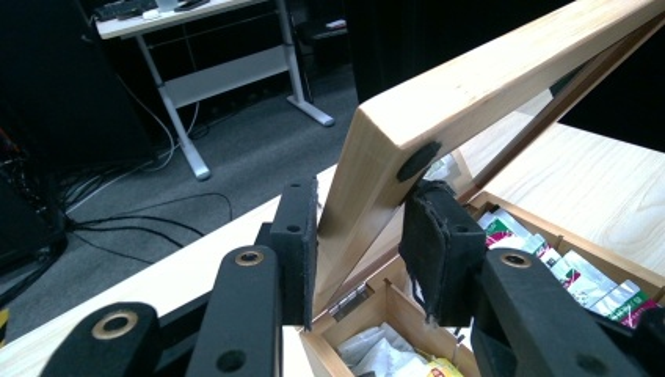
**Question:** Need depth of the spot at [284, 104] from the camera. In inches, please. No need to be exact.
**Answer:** 92

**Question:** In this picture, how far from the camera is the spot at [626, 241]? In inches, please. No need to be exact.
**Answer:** 14

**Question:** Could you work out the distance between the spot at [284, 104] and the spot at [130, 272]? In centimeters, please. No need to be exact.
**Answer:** 145

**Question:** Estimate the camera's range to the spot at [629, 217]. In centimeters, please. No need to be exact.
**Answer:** 39

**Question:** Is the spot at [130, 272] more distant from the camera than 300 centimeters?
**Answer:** No.

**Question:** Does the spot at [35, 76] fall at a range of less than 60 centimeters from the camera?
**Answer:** No.

